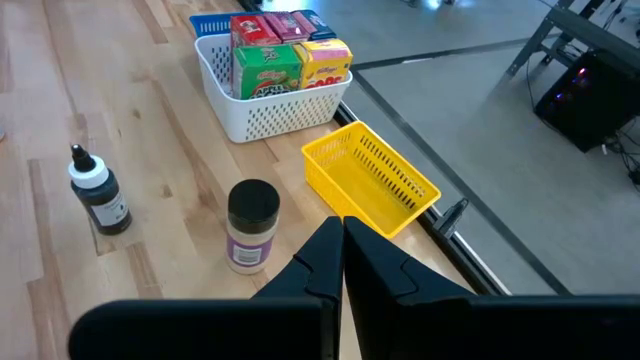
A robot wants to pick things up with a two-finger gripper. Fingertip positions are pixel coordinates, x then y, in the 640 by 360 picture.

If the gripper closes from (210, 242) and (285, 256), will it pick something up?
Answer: No

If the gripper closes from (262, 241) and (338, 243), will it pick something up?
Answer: No

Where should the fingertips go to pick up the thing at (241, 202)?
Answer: [[215, 215], [287, 221]]

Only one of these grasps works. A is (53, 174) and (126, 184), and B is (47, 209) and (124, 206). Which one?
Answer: A

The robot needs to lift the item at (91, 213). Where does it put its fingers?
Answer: [[59, 191], [124, 167]]

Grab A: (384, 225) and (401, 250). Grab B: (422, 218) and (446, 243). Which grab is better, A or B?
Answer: A

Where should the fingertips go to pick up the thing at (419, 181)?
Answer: [[392, 216], [416, 241]]

